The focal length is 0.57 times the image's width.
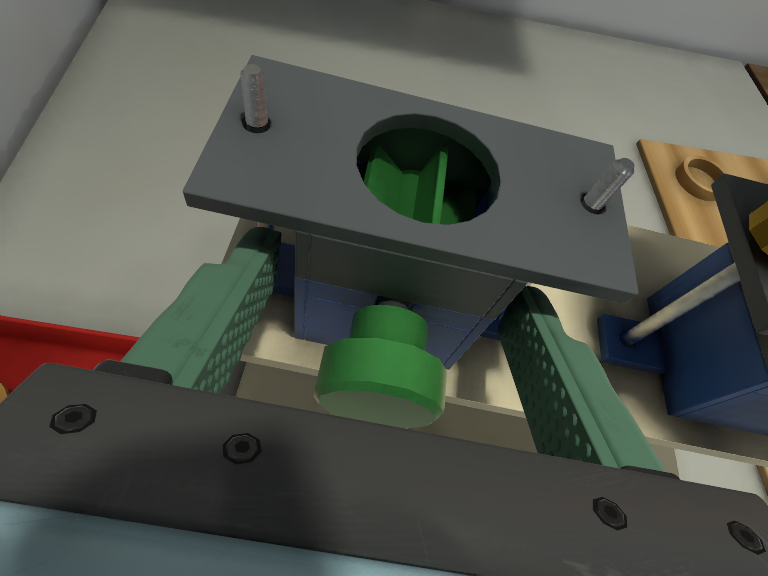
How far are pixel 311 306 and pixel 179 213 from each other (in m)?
0.248

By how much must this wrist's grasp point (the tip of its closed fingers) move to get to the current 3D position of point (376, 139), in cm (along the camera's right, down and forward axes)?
(-0.6, -5.0, 0.3)

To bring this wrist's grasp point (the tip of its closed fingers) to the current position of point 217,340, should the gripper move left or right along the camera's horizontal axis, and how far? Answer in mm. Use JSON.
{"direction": "left", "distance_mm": 38}

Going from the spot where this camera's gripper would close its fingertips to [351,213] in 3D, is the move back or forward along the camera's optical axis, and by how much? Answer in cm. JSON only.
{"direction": "back", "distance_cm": 3.8}

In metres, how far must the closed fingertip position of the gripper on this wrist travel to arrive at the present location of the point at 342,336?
0.033

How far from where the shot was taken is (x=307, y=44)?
482mm

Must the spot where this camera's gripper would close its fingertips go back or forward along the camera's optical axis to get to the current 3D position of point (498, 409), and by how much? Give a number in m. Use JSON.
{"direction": "forward", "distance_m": 0.029}

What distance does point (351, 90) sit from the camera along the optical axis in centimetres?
13.9

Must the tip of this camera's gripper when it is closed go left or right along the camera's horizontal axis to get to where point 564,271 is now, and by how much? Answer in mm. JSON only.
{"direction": "right", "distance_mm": 44}

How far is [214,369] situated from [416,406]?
52 millimetres

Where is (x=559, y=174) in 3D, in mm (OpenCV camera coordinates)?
(53, -34, 136)

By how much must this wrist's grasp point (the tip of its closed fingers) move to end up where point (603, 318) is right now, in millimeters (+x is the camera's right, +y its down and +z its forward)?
(95, 15, 50)

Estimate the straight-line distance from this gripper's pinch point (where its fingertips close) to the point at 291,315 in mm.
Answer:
53

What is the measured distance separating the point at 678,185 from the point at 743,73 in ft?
1.025

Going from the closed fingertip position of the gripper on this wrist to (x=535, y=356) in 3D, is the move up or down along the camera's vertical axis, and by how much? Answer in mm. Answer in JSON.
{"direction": "down", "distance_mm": 21}

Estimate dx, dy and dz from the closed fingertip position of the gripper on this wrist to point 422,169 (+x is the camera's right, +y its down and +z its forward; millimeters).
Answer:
(10, -42, 11)

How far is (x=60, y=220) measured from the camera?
33.0cm

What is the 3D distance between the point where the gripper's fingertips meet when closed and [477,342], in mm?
59

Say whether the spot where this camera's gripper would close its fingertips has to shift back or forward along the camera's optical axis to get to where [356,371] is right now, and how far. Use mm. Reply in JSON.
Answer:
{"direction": "back", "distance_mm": 37}

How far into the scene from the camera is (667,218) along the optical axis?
0.437 meters
